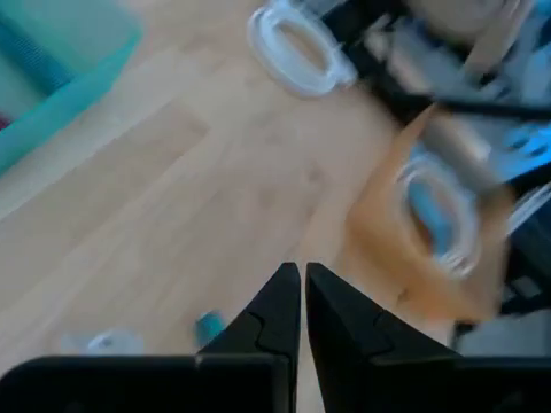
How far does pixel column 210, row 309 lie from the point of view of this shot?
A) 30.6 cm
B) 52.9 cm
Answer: A) 30.6 cm
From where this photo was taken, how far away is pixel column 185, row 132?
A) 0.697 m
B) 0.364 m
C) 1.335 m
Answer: B) 0.364 m
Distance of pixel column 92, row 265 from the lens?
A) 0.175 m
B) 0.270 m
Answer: B) 0.270 m
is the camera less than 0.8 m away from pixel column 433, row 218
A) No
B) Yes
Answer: B) Yes
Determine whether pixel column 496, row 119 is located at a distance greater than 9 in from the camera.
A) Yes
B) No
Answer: A) Yes
